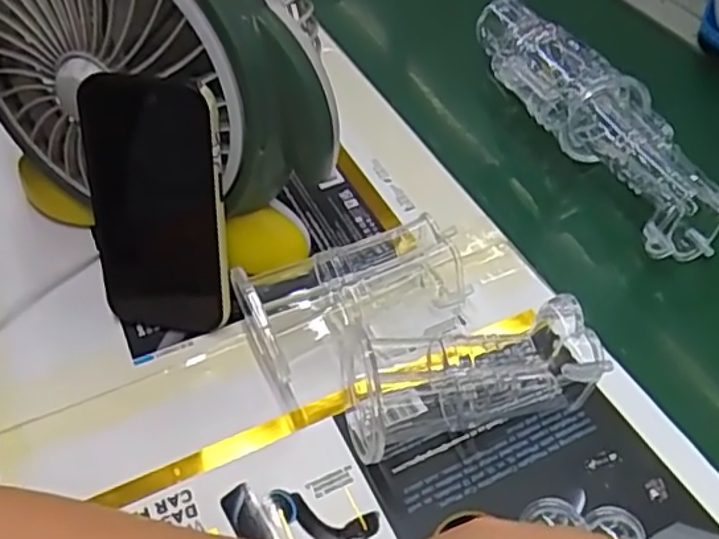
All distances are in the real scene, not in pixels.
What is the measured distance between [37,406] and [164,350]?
0.244 feet

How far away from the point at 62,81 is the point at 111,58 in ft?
0.102

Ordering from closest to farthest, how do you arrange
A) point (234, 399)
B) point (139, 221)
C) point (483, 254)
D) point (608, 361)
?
point (608, 361) < point (234, 399) < point (483, 254) < point (139, 221)

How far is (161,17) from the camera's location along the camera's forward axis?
38.7cm

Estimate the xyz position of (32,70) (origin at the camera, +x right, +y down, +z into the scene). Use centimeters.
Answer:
(-19.2, -11.7, 44.4)

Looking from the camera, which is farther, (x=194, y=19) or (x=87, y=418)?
(x=87, y=418)

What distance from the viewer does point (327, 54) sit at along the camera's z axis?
2.264ft

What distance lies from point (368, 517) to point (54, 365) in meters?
0.209

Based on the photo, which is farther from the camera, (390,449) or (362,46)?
(362,46)

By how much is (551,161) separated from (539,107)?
0.300 feet

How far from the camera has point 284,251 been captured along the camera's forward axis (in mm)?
477

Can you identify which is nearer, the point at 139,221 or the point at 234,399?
the point at 234,399

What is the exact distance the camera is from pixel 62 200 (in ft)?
1.702

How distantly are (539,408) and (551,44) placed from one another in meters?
0.315

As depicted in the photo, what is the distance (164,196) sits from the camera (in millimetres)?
512

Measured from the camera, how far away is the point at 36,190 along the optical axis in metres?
0.528

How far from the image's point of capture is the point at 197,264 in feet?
1.829

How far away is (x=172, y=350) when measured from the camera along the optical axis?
0.450 m

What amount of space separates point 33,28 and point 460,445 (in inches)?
13.25

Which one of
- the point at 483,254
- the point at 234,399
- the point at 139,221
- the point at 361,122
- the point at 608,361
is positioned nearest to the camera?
the point at 608,361

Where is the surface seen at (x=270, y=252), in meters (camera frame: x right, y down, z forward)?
(-0.057, -0.011, 0.474)

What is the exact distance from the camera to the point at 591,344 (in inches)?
14.68

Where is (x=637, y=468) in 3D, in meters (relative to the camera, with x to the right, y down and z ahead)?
(0.145, 0.104, 0.377)
